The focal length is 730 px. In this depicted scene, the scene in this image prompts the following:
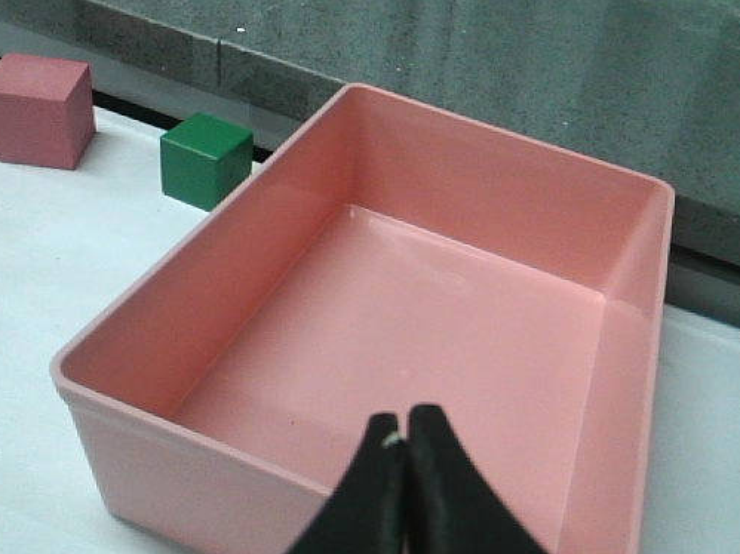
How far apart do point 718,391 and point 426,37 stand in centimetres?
36.8

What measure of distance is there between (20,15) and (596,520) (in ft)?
1.88

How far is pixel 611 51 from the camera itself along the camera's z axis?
0.68m

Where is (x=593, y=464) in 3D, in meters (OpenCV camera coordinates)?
(0.116, 0.097, 0.378)

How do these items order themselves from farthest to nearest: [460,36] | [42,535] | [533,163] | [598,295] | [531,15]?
[531,15]
[460,36]
[598,295]
[533,163]
[42,535]

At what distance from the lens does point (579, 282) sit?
0.55 meters

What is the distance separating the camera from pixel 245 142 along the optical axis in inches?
21.58

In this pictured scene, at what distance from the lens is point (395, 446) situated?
0.10 m

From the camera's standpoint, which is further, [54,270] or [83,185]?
[83,185]

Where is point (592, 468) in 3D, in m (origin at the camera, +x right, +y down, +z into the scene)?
(0.115, 0.099, 0.377)

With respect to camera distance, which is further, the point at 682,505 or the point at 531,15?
the point at 531,15

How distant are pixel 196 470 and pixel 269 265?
193mm

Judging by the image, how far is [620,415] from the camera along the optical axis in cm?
36.9

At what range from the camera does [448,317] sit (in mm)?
498

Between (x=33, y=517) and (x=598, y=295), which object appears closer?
(x=33, y=517)

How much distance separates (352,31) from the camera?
23.91 inches

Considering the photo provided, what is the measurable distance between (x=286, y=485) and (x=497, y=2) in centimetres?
59.8

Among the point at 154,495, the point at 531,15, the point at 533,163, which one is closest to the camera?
the point at 154,495

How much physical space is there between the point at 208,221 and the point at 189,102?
0.25 m

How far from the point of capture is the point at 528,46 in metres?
0.66

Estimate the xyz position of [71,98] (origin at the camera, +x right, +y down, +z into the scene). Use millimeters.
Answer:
(-216, -130, 542)

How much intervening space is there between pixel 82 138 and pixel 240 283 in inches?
8.86

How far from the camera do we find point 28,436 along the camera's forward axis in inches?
15.30
